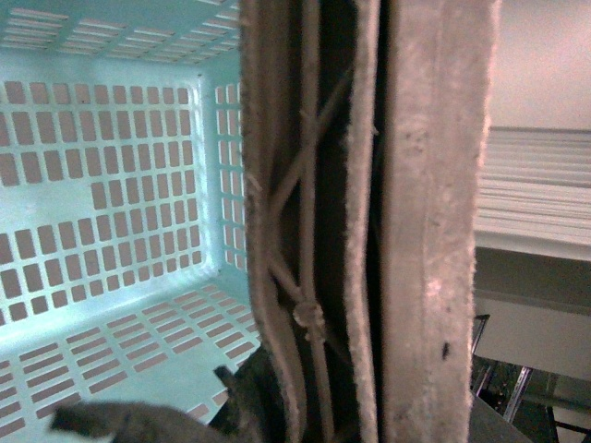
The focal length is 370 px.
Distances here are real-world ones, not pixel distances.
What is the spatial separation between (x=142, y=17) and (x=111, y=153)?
122mm

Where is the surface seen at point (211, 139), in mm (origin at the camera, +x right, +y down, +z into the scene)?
(-75, -78, 332)

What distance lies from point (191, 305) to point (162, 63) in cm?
20.6

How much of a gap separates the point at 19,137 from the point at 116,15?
0.387 ft

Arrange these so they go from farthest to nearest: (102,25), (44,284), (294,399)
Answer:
(44,284)
(102,25)
(294,399)

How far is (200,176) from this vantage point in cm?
34.5

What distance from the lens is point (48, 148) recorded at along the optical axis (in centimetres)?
25.9

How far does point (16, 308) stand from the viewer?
0.271 meters

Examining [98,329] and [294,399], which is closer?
[294,399]

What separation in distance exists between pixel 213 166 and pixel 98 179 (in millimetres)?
97

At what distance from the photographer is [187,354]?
0.911ft

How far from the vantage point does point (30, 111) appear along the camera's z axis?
0.245 metres

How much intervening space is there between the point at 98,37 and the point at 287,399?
24.1cm

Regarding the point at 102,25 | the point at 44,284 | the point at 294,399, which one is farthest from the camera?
the point at 44,284

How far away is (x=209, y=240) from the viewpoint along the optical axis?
367 millimetres

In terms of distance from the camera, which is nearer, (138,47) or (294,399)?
(294,399)

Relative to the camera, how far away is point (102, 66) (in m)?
0.263

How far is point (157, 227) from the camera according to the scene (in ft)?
1.090

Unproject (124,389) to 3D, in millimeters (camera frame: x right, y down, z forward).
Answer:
(-116, 110, 247)

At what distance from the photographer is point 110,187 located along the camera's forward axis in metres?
0.295

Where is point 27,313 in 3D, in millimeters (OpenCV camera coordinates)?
(-203, 66, 276)

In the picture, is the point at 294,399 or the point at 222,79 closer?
the point at 294,399

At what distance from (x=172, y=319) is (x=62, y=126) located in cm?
17.2
